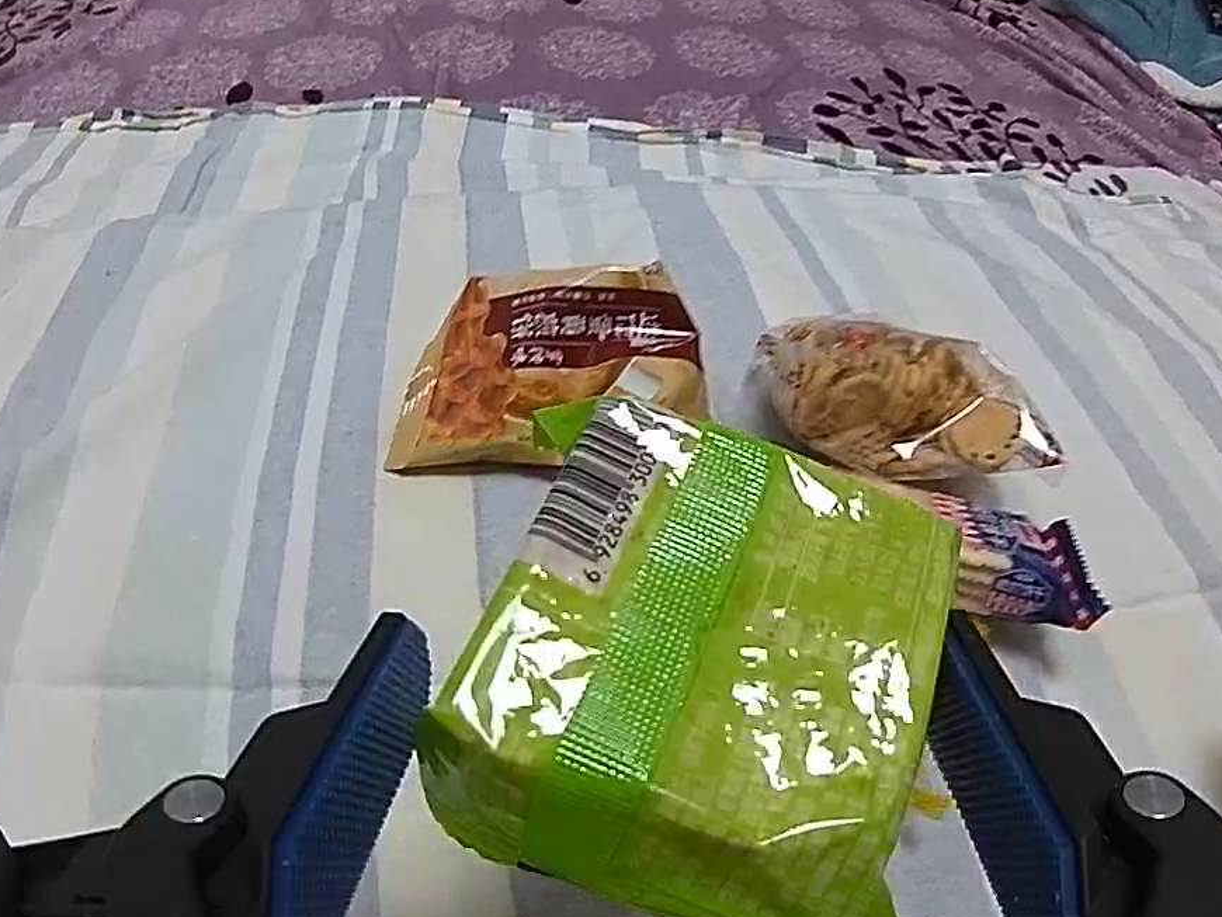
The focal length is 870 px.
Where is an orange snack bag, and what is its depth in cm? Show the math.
Pixel: (534, 363)
Edge pixels: (412, 378), (701, 357)
Apparent size = √((701 - 412)² + (378 - 357)²) = 290 px
Actual size ≈ 9.4 cm
Depth = focal length · actual size / apparent size = 870 · 9.4 / 290 = 28.2 cm
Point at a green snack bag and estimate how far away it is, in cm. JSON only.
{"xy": [705, 693], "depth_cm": 9.6}
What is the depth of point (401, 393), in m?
0.293
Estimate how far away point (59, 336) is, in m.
0.292
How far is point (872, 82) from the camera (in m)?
0.733
